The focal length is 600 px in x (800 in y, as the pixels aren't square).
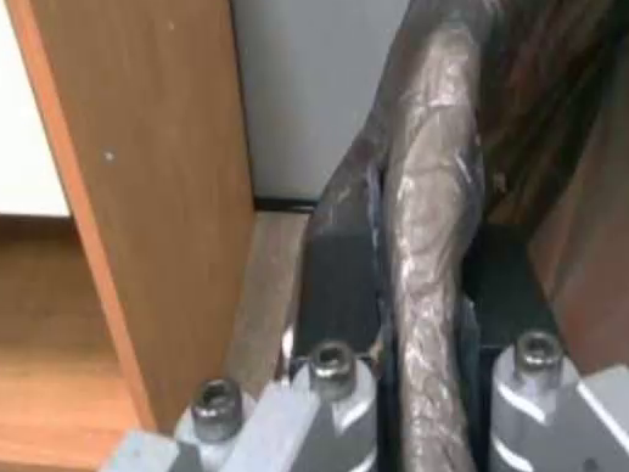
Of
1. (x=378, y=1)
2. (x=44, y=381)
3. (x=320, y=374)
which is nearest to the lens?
(x=320, y=374)

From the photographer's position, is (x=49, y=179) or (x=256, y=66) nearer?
(x=49, y=179)

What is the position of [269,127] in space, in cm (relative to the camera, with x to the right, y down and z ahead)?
(-5.0, -9.3, 67.4)

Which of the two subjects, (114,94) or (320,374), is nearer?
(320,374)

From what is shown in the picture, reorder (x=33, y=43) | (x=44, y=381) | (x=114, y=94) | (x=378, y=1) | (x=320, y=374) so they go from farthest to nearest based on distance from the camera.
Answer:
(x=378, y=1) → (x=44, y=381) → (x=114, y=94) → (x=33, y=43) → (x=320, y=374)

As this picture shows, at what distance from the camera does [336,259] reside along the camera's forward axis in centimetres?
12.3

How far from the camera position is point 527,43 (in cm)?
15.7

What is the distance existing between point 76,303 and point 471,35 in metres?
0.492

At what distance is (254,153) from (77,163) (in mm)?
400

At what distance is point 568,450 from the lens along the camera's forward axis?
87 mm

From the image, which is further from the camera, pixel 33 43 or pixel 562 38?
pixel 33 43

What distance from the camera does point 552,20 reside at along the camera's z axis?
159mm

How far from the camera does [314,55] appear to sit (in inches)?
25.30

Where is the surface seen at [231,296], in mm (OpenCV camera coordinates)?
(-78, 42, 575)

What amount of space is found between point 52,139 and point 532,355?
251mm

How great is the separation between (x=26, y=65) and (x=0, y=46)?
1.2 cm

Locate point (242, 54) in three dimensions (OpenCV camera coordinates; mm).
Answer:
(-75, -144, 625)

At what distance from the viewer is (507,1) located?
0.139m

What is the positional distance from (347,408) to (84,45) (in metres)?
0.249

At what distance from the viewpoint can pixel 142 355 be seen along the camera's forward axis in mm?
382

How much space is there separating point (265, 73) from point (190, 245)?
9.18 inches

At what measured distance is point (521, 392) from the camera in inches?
3.78

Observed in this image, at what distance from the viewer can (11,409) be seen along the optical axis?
48.7 cm
